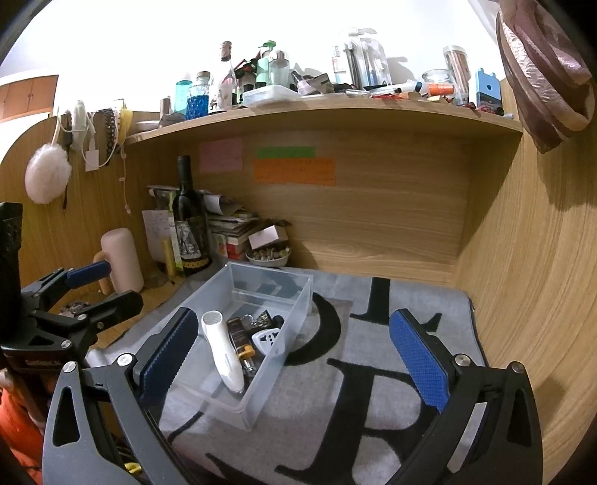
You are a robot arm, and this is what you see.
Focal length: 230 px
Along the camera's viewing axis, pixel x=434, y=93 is 217 millimeters out.
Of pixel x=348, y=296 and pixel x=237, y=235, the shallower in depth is pixel x=348, y=296.
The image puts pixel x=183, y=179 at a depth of 430 millimeters.
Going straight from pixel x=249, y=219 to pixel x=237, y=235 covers 50 millimeters.
